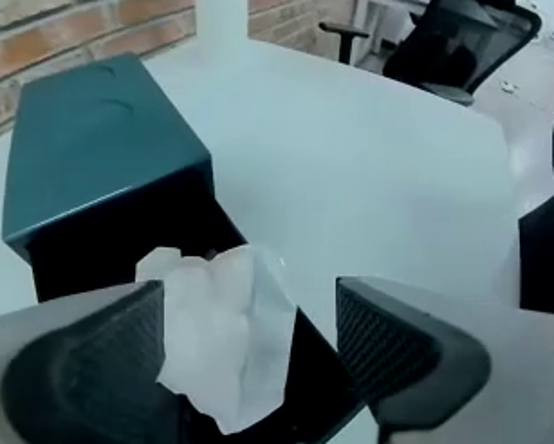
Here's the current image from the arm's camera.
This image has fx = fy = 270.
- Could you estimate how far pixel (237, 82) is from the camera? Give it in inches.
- Somewhere near 14.8 in.
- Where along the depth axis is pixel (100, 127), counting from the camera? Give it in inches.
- Estimated at 7.4 in.
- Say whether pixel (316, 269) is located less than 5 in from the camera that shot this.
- no
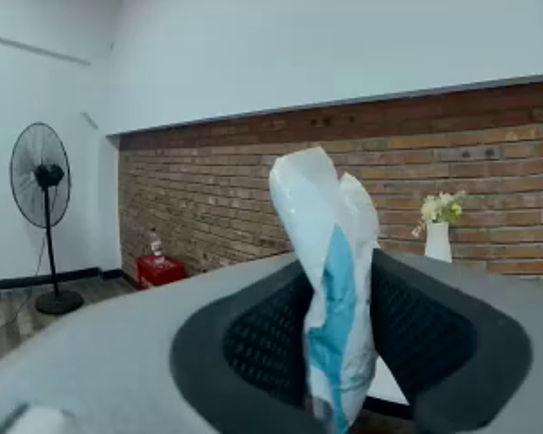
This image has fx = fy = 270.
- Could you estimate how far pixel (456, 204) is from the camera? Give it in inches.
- Somewhere near 30.1 in.
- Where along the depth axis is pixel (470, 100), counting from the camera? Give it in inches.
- Estimated at 28.2 in.
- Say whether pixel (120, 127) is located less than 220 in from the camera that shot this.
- yes
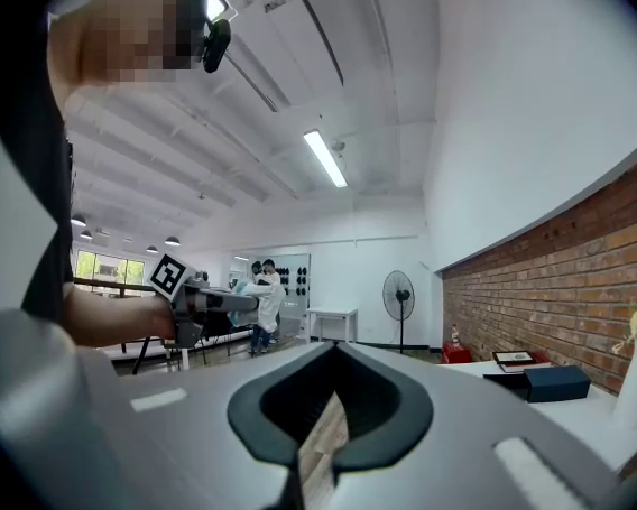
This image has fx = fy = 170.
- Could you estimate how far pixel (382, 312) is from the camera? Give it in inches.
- Somewhere near 116.3 in.
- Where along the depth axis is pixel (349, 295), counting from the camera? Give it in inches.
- Estimated at 130.8 in.
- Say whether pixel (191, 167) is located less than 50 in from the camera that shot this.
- no
